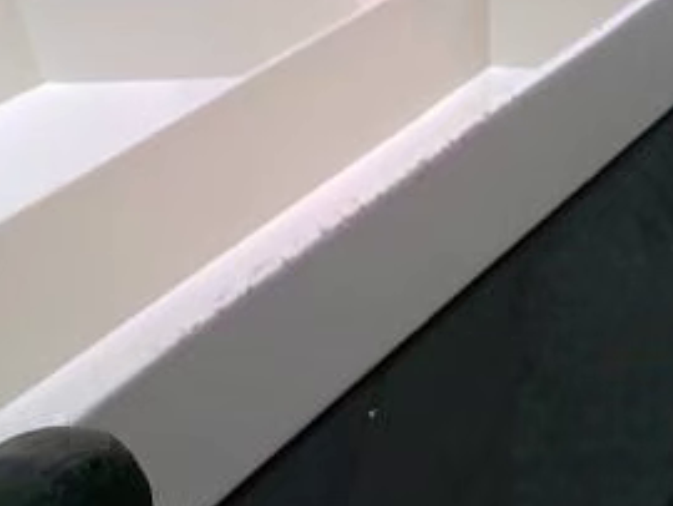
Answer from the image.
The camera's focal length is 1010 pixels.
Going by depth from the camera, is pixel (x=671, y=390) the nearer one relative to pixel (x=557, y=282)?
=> yes
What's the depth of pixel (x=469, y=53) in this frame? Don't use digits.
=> twenty-three centimetres
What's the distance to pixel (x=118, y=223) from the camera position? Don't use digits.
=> seventeen centimetres
